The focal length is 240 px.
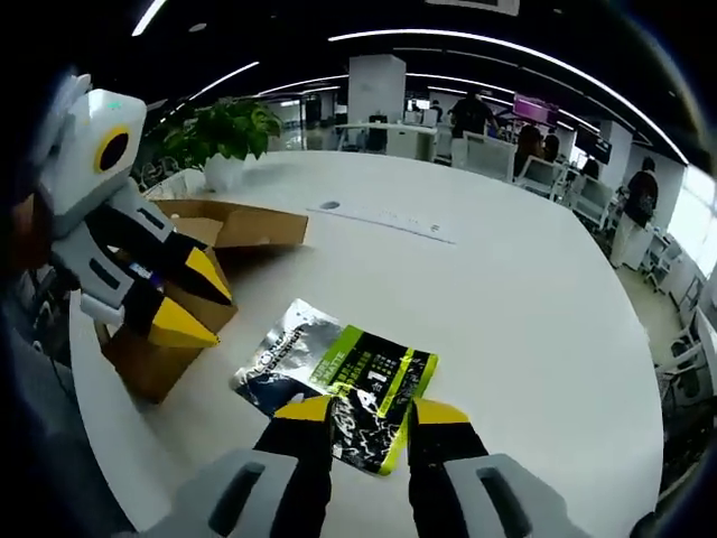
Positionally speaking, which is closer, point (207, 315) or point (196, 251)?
point (196, 251)

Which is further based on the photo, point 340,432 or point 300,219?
point 300,219

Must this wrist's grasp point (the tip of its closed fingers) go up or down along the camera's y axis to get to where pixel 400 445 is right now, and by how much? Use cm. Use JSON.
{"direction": "down", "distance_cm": 6.5}

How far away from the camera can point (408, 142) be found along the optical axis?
255.7 centimetres

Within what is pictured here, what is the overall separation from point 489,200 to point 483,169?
58.75 inches

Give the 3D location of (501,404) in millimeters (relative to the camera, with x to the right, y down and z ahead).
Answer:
(120, 105, 172)

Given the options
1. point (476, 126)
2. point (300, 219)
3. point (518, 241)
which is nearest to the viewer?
point (300, 219)

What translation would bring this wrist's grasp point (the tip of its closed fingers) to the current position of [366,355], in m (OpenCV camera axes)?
(-0.013, 0.007, 0.085)

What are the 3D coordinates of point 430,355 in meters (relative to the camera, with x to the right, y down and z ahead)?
(0.058, 0.064, 0.214)

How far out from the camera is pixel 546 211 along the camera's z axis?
561mm

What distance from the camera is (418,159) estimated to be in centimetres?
274.2

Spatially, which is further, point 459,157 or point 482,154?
point 459,157

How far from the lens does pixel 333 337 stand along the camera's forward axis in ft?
0.745

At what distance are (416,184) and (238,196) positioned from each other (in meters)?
0.489

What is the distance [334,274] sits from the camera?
300 millimetres

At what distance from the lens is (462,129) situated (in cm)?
199.8

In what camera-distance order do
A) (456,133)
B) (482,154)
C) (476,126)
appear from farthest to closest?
(456,133)
(476,126)
(482,154)

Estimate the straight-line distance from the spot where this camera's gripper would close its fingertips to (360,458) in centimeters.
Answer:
7.6

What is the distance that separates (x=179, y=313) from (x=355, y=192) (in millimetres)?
488

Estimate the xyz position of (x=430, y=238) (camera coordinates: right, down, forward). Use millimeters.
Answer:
(102, -82, 376)

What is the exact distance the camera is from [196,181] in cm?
78.1

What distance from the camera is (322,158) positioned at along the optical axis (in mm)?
844

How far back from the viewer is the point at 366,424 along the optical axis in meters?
0.165

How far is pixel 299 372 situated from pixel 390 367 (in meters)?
0.082

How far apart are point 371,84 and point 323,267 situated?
5.618 metres

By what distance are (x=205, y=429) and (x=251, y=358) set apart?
88 millimetres

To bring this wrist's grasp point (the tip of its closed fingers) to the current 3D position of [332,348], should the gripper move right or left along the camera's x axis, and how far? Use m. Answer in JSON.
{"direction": "left", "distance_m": 0.046}
